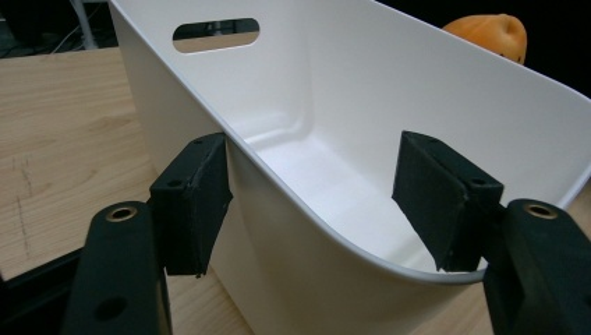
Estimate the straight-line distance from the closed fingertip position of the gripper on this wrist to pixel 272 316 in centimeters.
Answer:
7.9

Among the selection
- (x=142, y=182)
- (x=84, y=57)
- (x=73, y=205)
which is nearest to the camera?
(x=73, y=205)

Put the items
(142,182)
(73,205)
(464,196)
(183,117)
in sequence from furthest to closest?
(142,182)
(73,205)
(183,117)
(464,196)

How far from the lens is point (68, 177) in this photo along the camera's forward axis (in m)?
0.252

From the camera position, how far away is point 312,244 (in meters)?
0.083

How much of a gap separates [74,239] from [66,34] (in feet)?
6.803

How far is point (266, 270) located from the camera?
0.389 feet

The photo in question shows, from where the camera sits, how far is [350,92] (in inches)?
11.47

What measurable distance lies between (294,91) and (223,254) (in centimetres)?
20.5

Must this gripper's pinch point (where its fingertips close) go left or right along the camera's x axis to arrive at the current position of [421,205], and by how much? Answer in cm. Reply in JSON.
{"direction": "right", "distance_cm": 3.4}

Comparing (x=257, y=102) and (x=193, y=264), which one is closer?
(x=193, y=264)

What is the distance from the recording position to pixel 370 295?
0.258 ft

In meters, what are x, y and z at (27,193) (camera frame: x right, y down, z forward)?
(-0.210, 0.020, 0.235)

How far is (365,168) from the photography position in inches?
11.35

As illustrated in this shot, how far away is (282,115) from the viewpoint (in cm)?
32.6

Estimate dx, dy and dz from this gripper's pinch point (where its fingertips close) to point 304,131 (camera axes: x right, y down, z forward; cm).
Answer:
(0.5, -3.3, 21.5)

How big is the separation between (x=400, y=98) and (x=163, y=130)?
0.613 feet

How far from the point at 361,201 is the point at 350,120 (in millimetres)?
82

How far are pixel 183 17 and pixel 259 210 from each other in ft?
0.712

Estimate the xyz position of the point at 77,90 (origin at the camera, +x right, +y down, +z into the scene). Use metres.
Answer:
(-0.249, -0.089, 0.342)

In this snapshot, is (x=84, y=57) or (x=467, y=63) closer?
(x=467, y=63)

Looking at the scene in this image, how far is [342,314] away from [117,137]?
0.291m

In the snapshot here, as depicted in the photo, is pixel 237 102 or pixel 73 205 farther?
pixel 237 102

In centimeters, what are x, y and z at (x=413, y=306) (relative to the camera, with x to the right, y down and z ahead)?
(3.1, 3.6, 7.9)

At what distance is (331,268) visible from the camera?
0.081 metres

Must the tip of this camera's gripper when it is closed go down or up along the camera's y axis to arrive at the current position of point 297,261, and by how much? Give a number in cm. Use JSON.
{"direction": "down", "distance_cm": 3.4}

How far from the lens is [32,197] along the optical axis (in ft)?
0.764
